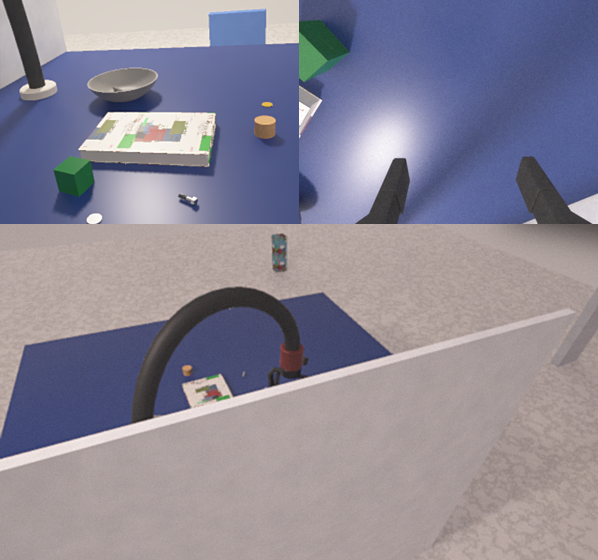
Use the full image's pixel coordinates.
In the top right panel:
Straight-line distance, the block seen at (317, 49) to the surface at (520, 67): 8 inches.
Seen from the camera, the block seen at (317, 49) lies at a depth of 6 inches.
From the camera's viewpoint, the closer of the surface at (372, 80) and the surface at (464, 169) is the surface at (372, 80).
The estimated depth of the surface at (311, 139) from the camera is 10 inches.
Taking depth into account, the surface at (372, 80) and the surface at (464, 169) are 7 inches apart.
